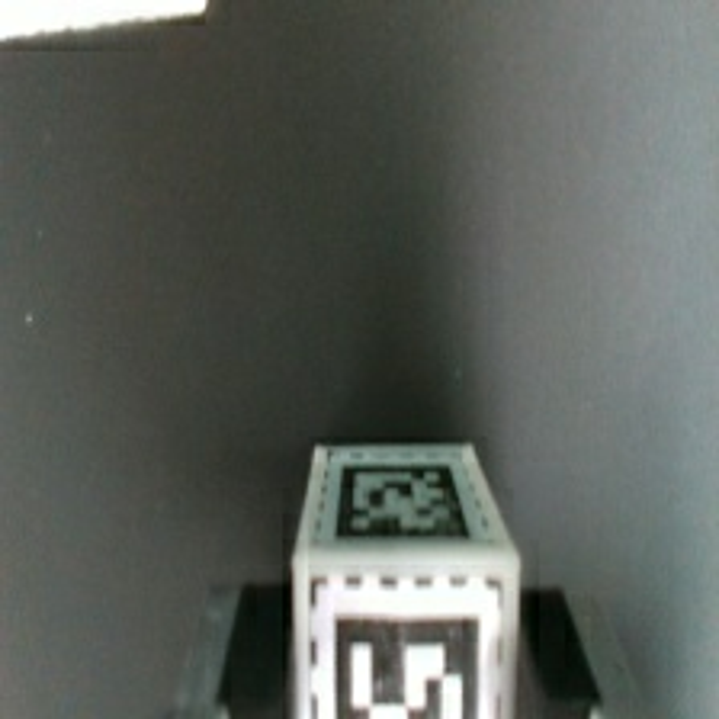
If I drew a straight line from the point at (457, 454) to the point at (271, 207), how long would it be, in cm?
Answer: 4.4 cm
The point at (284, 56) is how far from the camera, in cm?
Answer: About 9.1 cm from the camera.
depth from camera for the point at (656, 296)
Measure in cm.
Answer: Around 9.5 cm.
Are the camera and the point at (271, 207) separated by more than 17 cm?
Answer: no
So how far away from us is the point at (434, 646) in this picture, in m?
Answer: It's about 0.067 m away.
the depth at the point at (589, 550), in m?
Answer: The camera is 0.100 m from the point at (589, 550).
